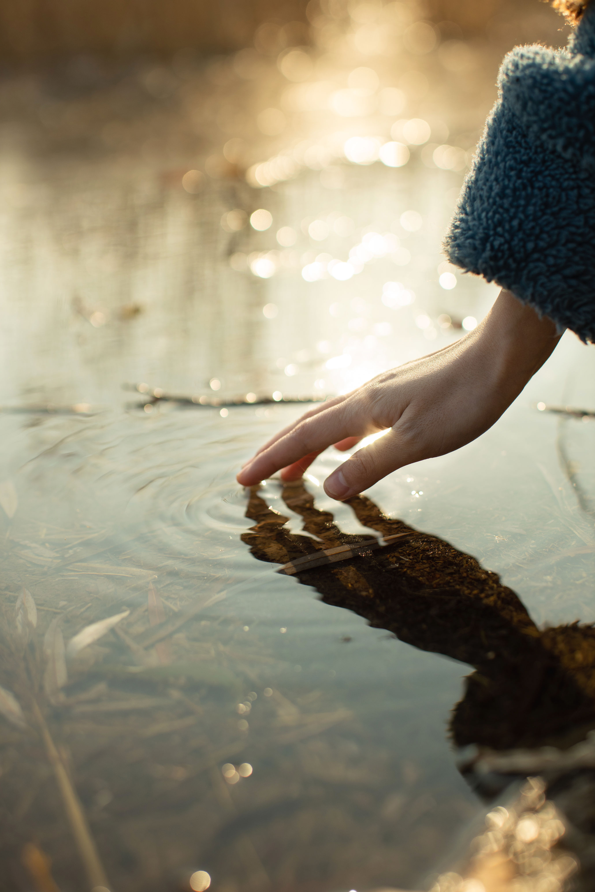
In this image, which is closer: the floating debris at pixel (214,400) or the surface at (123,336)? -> the floating debris at pixel (214,400)
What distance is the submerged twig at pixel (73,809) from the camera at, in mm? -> 416 millimetres, roughly.
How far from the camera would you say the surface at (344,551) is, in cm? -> Looks like 56.5 centimetres.
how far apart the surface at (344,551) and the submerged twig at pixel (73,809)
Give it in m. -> It's about 0.222 metres.
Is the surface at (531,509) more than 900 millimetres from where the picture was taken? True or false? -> false
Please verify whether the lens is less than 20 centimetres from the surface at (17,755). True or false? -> false
